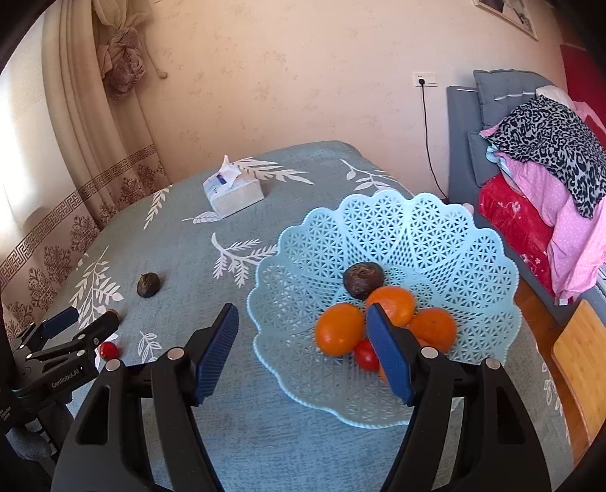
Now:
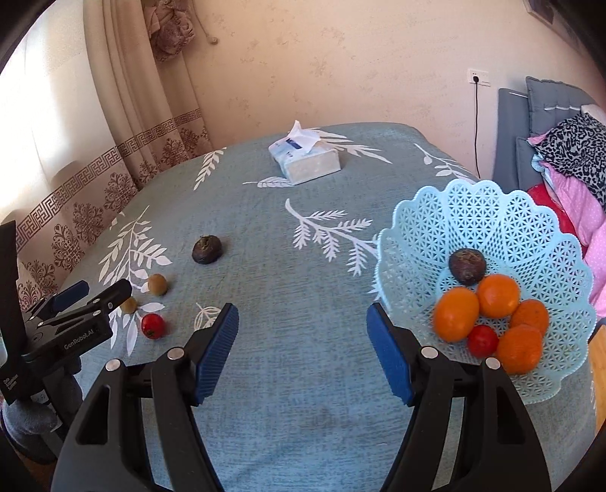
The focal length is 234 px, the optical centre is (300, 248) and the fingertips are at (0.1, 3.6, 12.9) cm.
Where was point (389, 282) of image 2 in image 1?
[270, 305]
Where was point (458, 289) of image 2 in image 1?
[340, 305]
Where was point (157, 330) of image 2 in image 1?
[112, 355]
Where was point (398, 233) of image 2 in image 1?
[285, 258]
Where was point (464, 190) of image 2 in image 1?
[361, 204]
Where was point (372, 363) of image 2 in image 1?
[263, 375]
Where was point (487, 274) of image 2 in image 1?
[383, 286]
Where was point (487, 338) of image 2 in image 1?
[370, 352]
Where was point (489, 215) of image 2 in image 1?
[393, 224]
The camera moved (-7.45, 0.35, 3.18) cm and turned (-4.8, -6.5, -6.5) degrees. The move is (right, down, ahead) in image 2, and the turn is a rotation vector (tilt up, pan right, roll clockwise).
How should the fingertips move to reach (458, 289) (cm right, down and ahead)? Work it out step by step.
In image 1: (340, 305)
Lens distortion: too large to triangulate
Depth ≈ 14.5 cm
Right of the camera ≈ 11.9 cm
Down from the camera ≈ 3.1 cm
Offset = (right, down, depth) − fingertips = (11.9, 3.1, 14.5) − (0.1, 3.6, 12.9) = (11.8, -0.5, 1.6) cm
Between the fingers? no
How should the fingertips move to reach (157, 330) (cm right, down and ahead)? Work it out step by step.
In image 1: (112, 355)
Lens distortion: too large to triangulate
Depth ≈ 19.7 cm
Right of the camera ≈ -14.8 cm
Down from the camera ≈ 8.5 cm
Offset = (right, down, depth) − fingertips = (-14.8, 8.5, 19.7) − (0.1, 3.6, 12.9) = (-14.9, 4.9, 6.8) cm
Between the fingers? no
